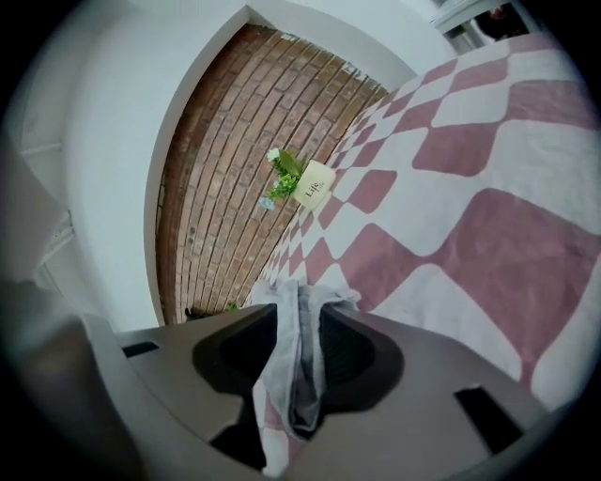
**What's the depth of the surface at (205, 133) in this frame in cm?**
46.8cm

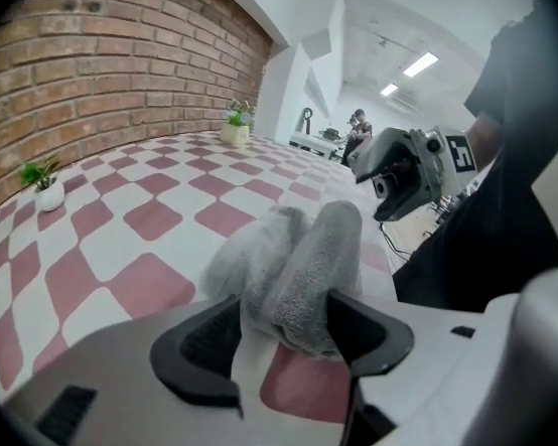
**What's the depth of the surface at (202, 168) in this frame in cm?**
33.5cm

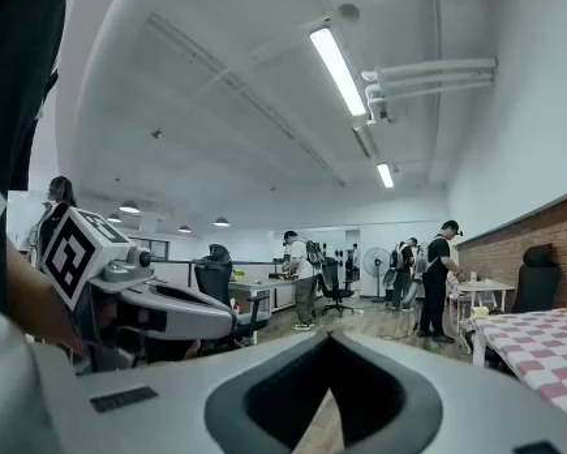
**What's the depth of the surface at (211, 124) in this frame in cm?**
332.0cm

